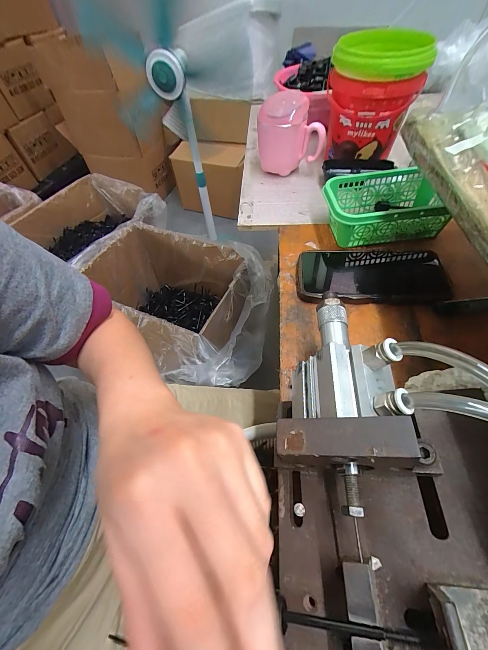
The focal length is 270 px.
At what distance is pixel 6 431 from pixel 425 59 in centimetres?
60.1

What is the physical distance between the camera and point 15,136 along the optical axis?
1767mm

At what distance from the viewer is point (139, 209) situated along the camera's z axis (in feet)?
3.26

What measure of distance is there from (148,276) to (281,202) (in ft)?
2.43

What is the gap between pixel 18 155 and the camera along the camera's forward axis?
1683 millimetres

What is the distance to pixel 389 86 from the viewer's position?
36.4 centimetres

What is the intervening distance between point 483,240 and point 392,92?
1.077 feet

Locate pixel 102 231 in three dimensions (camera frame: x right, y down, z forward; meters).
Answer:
(-0.580, -0.384, 1.118)

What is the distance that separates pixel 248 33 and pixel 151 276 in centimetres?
113.0

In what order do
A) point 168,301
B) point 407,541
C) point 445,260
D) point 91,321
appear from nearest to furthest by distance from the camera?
point 407,541
point 91,321
point 445,260
point 168,301

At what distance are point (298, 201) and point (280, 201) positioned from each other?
1.16 inches

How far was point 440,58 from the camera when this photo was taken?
1.940 feet

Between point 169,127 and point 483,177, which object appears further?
point 169,127

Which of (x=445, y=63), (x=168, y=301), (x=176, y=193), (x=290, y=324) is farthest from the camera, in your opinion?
(x=176, y=193)

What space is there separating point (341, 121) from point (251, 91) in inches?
45.42

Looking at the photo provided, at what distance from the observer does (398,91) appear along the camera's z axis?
0.37 m

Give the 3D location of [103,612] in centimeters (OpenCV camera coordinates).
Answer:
(-14.9, 30.6, 29.0)

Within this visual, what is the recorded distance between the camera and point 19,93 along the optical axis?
1.62m

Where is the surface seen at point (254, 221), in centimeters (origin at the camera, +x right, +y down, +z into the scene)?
(1.7, -15.9, 42.1)

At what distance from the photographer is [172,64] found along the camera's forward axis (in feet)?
2.45

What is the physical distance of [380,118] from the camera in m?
0.40

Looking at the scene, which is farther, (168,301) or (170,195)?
(170,195)
